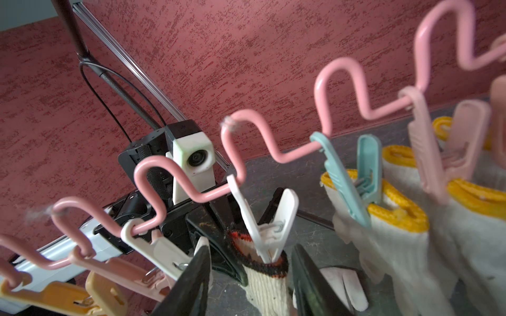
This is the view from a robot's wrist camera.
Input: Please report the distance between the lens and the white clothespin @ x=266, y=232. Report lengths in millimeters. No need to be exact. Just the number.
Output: 124
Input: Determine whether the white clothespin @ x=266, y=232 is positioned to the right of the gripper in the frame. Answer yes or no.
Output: Yes.
